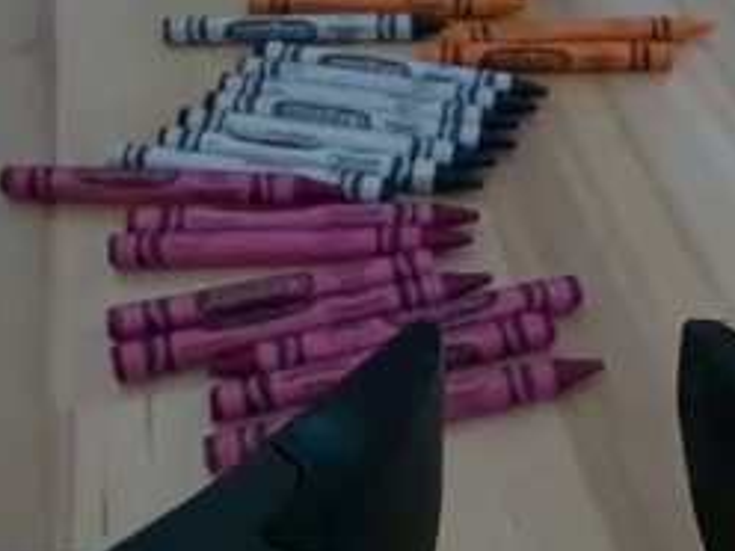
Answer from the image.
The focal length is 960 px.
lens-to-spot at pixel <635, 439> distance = 21.6 cm
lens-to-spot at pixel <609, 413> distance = 22.1 cm
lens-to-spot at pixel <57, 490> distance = 21.4 cm
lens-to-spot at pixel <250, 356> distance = 22.7 cm
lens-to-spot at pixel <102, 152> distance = 28.0 cm
